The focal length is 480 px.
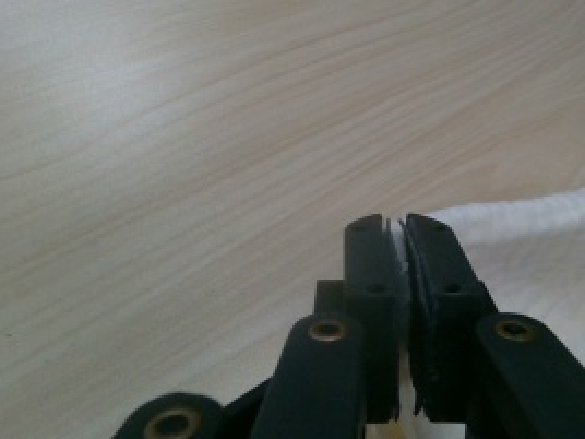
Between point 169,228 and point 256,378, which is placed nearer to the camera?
point 256,378

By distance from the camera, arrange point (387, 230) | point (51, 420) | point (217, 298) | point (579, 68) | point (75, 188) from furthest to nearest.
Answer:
point (579, 68), point (75, 188), point (217, 298), point (51, 420), point (387, 230)

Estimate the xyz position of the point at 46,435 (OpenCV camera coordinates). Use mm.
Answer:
(-63, 56, 130)

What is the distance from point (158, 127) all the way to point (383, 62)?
0.120m

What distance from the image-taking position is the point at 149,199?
0.178 meters

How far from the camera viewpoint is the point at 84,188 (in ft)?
0.585

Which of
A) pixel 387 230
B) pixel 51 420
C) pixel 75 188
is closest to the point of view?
pixel 387 230

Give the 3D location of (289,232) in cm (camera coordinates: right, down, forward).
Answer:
(-0.1, 0.5, 17.4)

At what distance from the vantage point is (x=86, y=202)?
0.574 feet

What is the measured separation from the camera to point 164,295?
0.511 feet

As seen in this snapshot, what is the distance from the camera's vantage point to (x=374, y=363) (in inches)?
3.01

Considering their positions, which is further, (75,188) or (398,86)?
(398,86)

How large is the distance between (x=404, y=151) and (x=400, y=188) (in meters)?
0.023

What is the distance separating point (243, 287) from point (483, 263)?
89 millimetres

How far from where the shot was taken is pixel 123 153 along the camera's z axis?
7.48 inches

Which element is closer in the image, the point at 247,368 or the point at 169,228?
the point at 247,368

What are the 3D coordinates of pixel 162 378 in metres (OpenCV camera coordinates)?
(-0.037, 0.046, 0.140)

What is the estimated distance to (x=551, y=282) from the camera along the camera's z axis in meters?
0.172

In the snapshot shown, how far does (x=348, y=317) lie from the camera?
0.245 feet

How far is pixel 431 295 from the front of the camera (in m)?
0.078

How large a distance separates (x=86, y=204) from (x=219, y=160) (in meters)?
0.050

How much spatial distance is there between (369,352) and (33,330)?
0.367 feet

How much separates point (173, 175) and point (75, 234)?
3.9 cm
